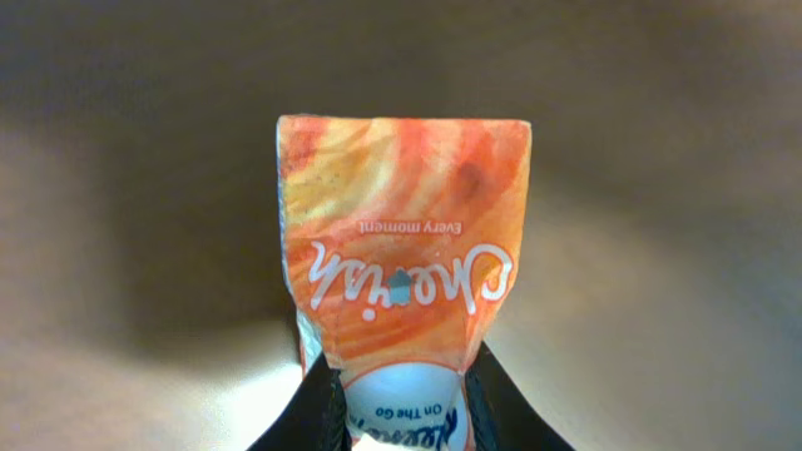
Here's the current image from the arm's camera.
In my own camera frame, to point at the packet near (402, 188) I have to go up.
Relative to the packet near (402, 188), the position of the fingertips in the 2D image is lower.
